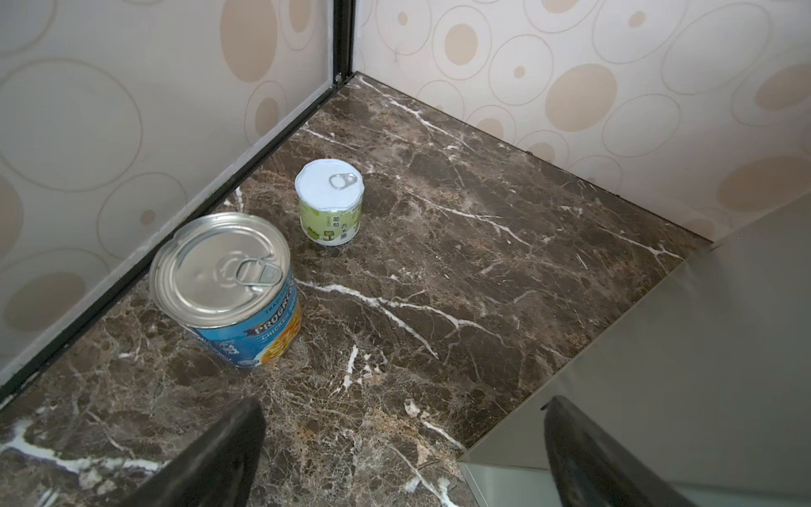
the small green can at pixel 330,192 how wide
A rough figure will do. 67 mm
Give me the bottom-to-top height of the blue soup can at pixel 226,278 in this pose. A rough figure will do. 111 mm
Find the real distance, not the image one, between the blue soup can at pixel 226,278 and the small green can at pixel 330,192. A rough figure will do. 148 mm
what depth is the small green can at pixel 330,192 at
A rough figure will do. 314 mm
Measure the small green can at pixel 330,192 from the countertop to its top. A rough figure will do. 61 mm
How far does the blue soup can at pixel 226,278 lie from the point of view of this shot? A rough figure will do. 197 mm
